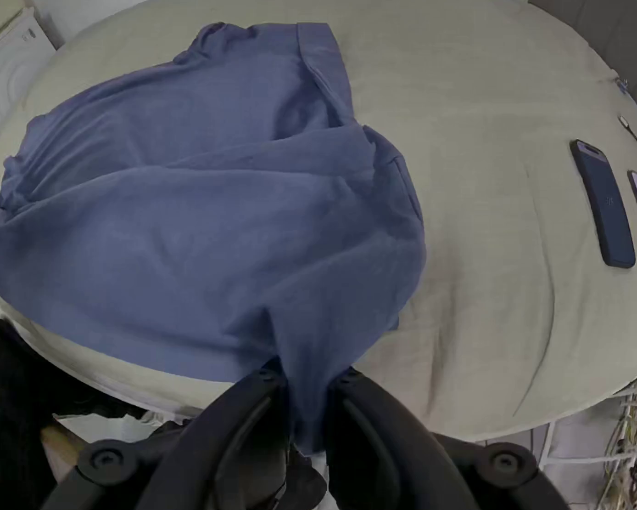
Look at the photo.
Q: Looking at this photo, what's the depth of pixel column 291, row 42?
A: 21.6 cm
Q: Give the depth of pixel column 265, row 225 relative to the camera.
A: 16.3 cm
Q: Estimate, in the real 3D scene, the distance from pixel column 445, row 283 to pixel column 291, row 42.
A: 27.3 cm
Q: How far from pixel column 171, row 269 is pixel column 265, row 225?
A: 7.3 cm
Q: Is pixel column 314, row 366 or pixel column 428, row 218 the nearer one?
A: pixel column 314, row 366
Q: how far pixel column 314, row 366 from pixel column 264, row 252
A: 8.2 cm
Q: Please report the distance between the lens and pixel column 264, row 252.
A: 15.8 cm
